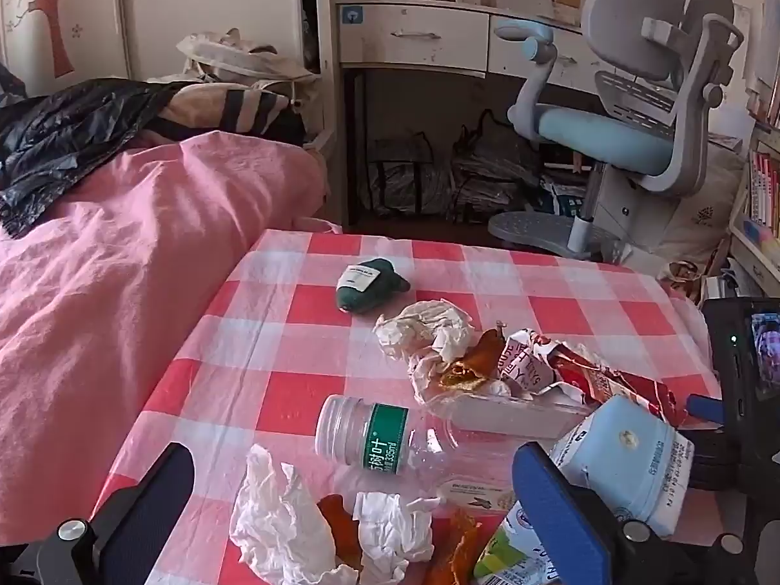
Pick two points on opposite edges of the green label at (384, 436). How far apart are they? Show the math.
Real span ≈ 3.6 cm
Opposite edges: (380, 471), (389, 405)
Apparent span = √((389 − 380)² + (471 − 405)²) = 67 px
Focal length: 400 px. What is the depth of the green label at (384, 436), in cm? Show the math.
Distance = focal length × real span / apparent span = 400 × 3.6 / 67 = 21.5 cm
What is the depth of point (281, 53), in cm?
85.5
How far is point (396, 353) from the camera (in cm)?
28.1
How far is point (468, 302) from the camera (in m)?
0.352
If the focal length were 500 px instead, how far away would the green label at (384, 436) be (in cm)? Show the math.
Distance = focal length × real span / apparent span = 500 × 3.6 / 67 = 26.9 cm
